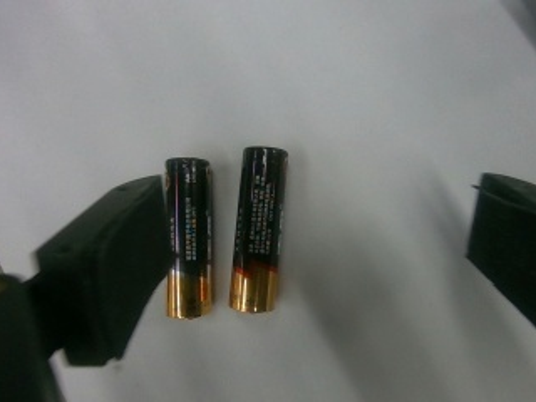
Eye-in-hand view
Query: how long the black-and-gold cylindrical battery @ (262, 188) in real life
Round it.
Result: 5 centimeters
